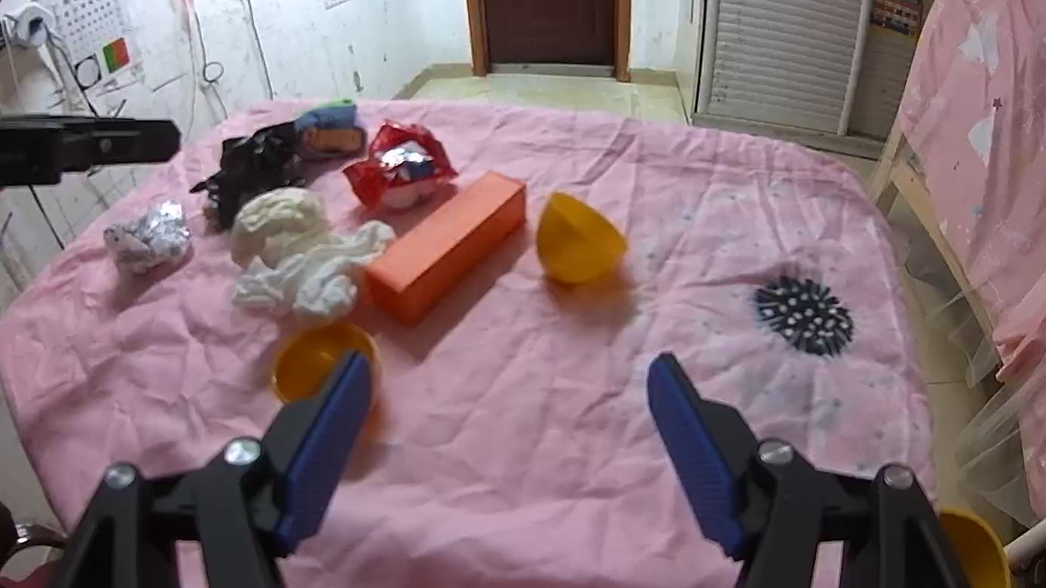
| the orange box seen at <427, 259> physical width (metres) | 0.031 |
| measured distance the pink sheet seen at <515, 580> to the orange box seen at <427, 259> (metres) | 0.129 |
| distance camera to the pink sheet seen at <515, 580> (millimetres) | 105 |
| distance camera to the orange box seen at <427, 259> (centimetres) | 19.3 |
